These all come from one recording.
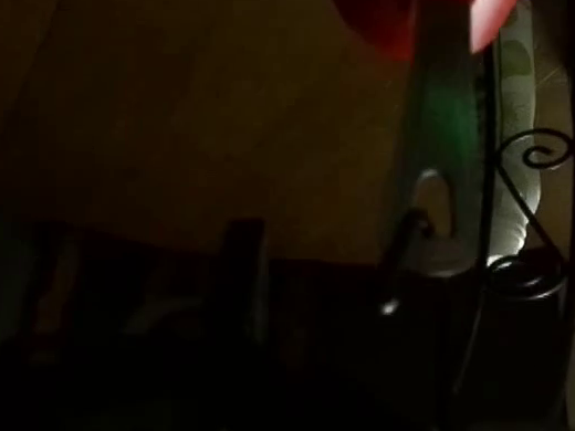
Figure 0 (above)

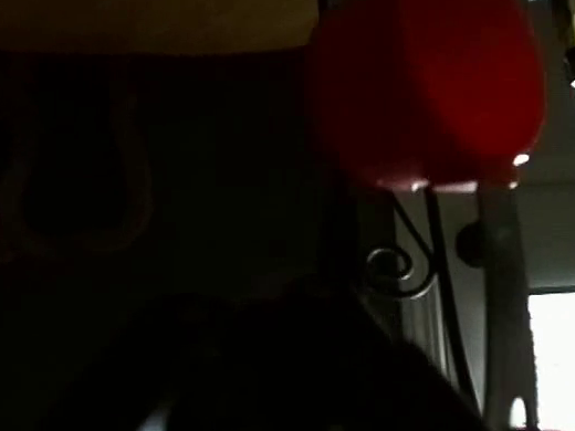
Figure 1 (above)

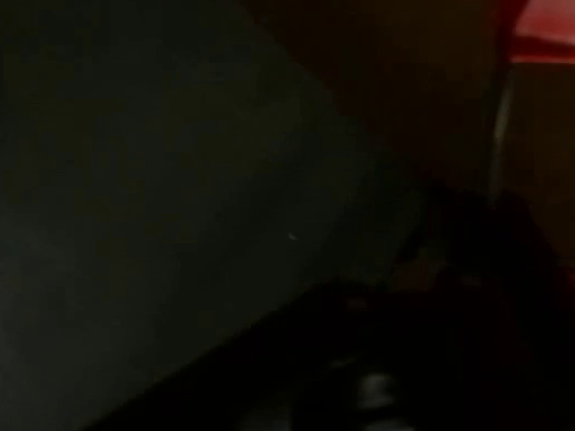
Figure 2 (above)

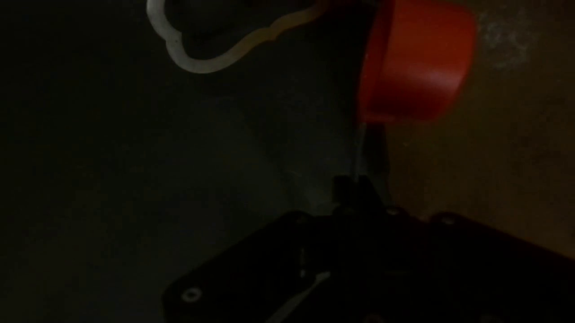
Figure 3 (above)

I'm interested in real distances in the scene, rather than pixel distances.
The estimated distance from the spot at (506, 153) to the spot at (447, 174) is 0.095 m.
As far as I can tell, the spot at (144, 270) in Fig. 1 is 1.246 m from the camera.
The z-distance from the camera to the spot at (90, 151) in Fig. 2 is 0.958 m.
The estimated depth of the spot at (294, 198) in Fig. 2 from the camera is 1.212 m.
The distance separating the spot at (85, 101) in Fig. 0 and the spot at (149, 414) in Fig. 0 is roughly 0.637 m.
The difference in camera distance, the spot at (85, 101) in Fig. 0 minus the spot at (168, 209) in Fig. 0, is -0.145 m.
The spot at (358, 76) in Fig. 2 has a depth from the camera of 0.891 m.
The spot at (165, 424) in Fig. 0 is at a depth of 0.118 m.
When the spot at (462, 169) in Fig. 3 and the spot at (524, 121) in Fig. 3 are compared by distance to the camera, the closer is the spot at (524, 121) in Fig. 3.
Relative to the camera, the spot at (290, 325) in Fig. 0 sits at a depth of 1.301 m.
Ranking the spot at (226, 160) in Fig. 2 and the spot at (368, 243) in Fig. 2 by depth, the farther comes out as the spot at (368, 243) in Fig. 2.
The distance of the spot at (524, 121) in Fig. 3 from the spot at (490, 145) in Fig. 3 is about 0.053 m.
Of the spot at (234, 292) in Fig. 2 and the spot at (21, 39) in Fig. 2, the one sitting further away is the spot at (234, 292) in Fig. 2.
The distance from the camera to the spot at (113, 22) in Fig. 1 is 0.785 m.
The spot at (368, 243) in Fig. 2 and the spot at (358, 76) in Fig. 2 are 0.503 m apart.
